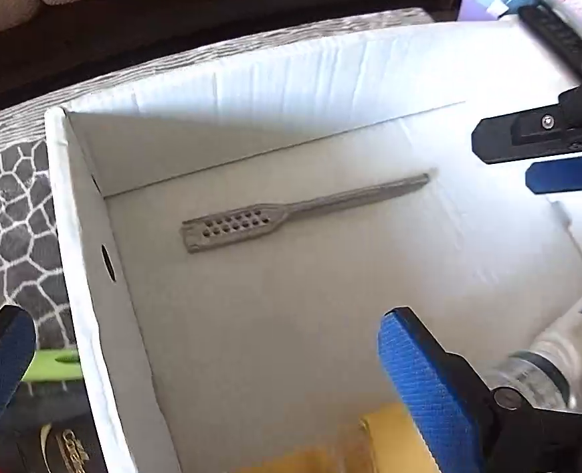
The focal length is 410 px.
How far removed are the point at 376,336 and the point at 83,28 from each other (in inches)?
31.42

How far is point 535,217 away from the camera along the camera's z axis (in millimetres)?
332

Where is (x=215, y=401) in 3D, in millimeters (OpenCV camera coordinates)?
(-42, 101, 235)

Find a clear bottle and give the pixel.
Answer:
(557, 350)

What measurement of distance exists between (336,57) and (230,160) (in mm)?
110

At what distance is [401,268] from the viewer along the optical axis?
293mm

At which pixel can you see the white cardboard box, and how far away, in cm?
(276,82), 25.5 cm

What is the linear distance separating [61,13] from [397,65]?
704 millimetres

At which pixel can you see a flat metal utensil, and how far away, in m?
(296, 213), 0.300 m

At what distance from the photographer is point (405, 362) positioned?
0.10 m

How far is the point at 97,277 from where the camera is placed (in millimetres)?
174

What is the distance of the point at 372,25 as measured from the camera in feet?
1.47

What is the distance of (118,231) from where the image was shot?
10.72 inches

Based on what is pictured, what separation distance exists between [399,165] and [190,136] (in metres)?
0.17

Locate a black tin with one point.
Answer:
(62, 463)

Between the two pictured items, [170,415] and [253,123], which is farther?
[253,123]

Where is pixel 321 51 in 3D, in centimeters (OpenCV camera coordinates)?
(2.3, -11.8, 24.9)

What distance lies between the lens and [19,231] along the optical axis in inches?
10.91

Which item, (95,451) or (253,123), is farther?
(253,123)

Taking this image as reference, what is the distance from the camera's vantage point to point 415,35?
0.893 ft
